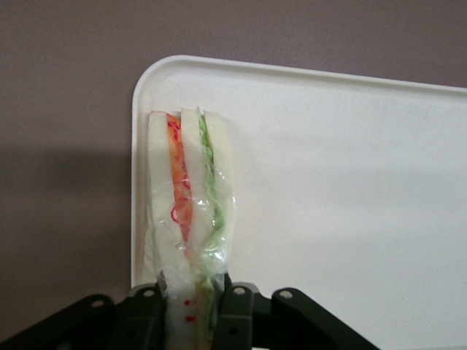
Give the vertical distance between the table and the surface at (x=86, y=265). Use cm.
roughly 0.0 cm
